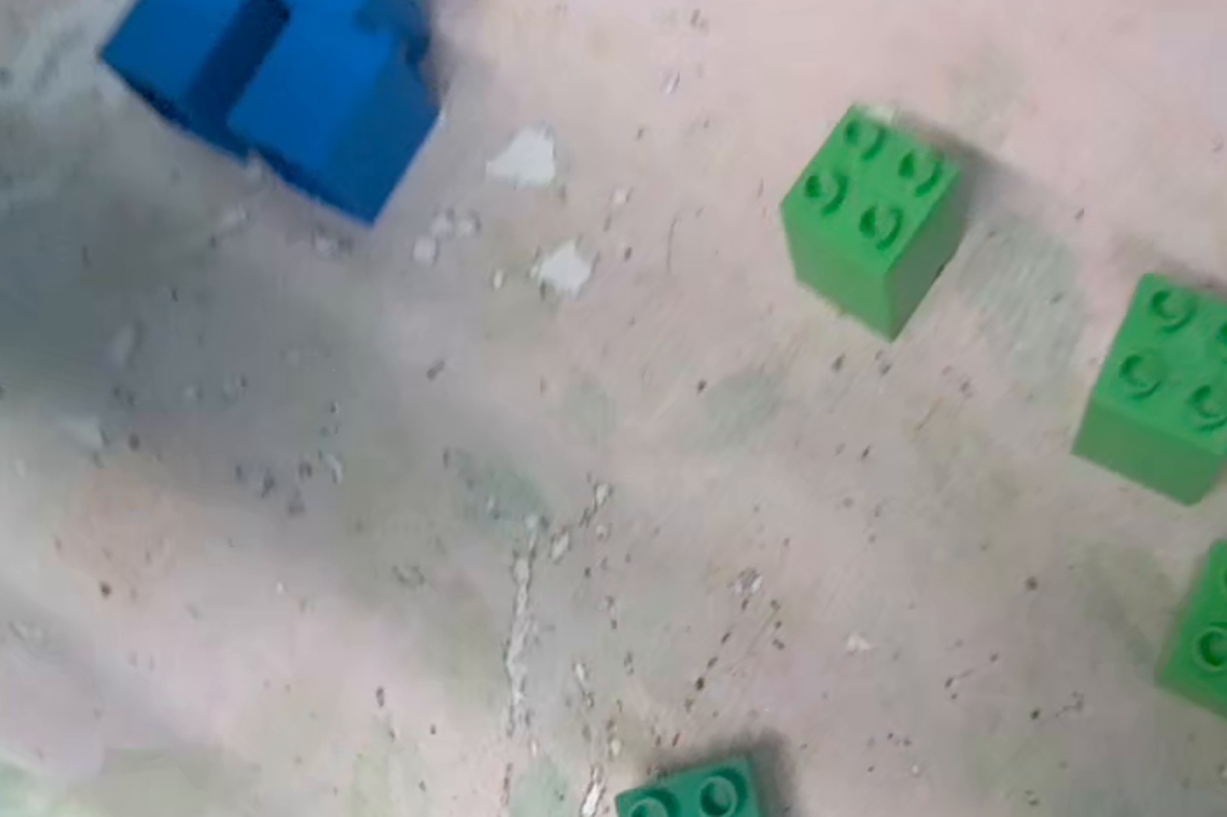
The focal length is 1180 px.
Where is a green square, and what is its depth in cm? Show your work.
Position in the image: (874, 204)
Opposite edges: (822, 295), (923, 140)
Apparent span = sqrt((923 - 822)^2 + (295 - 140)^2) = 185 px
Actual span: about 4.3 cm
Depth = focal length * actual span / apparent span = 1180 * 4.3 / 185 = 27.4 cm
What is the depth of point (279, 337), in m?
0.335
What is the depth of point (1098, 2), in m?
0.330
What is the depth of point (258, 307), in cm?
33.9
